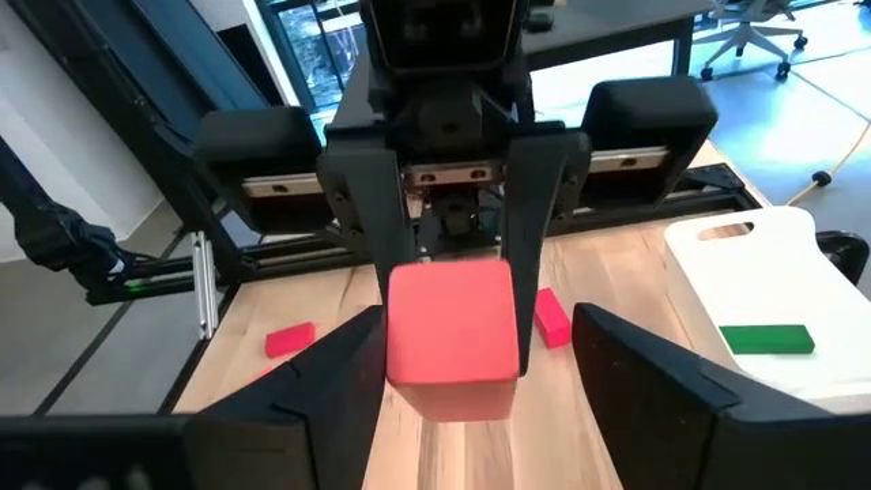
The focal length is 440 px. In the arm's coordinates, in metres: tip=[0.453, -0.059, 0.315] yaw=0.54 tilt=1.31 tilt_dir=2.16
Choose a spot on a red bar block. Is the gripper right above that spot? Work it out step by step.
Red bar block: pixel (452, 325)
Spot straight below the gripper: (484, 321)
Offset right in the picture ≈ -0.007 m
Offset up in the picture ≈ -0.006 m
Picture right, in the arm's axes = (cos(yaw), sin(yaw)) = (cos(0.54), sin(0.54)) = (0.858, 0.514)
Picture up, in the arm's axes = (-sin(yaw), cos(yaw)) = (-0.514, 0.858)
Move = offset right * picture right + offset up * picture up = -0.007 * (0.858, 0.514) + (-0.006) * (-0.514, 0.858) = (-0.003, -0.009) m
New position = tip + move = (0.453, -0.059) + (-0.003, -0.009) = (0.450, -0.068) m
Distance to move = sqrt((-0.003)^2 + (-0.009)^2) = 0.009 m
Lined up (within 0.02 m)? 0.009 < 0.02, so yes
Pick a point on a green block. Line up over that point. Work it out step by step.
Green block: pixel (751, 339)
Spot straight below the gripper: (484, 321)
Offset right in the picture ≈ 0.235 m
Offset up in the picture ≈ 0.213 m (measured in the arm's xy plane; from this camera angle, the point appears below the landing spot)
Picture right, in the arm's axes = (cos(yaw), sin(yaw)) = (cos(0.54), sin(0.54)) = (0.858, 0.514)
Picture up, in the arm's axes = (-sin(yaw), cos(yaw)) = (-0.514, 0.858)
Move = offset right * picture right + offset up * picture up = 0.235 * (0.858, 0.514) + 0.213 * (-0.514, 0.858) = (0.092, 0.304) m
New position = tip + move = (0.453, -0.059) + (0.092, 0.304) = (0.545, 0.245) m
Distance to move = sqrt(0.092^2 + 0.304^2) = 0.318 m
Lined up before moving (within 0.02 m)? 0.318 >= 0.02, so no
